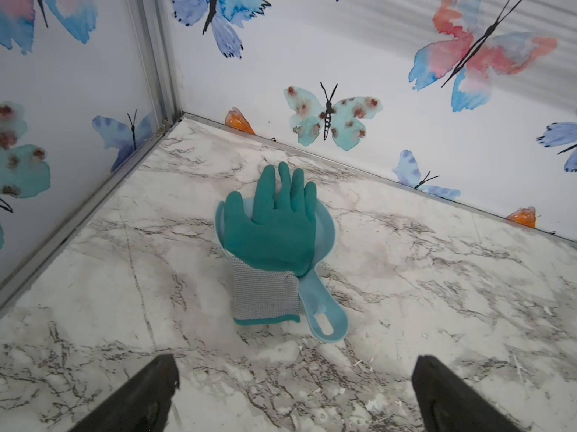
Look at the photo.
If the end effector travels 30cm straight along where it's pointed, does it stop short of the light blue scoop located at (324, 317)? no
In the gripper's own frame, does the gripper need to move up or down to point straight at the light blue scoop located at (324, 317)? The gripper should go down.
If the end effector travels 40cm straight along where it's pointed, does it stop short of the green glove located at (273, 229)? no
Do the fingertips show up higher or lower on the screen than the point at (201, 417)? The fingertips are higher in the picture.
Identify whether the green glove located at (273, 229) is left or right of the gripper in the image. It's left for the green glove located at (273, 229).
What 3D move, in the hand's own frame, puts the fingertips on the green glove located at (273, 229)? It's 2.3cm to the left, 5.0cm down and 20.1cm forward.
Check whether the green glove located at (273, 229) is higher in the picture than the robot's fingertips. Yes.
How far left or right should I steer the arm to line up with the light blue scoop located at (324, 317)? About 3.2cm to the right, I think.
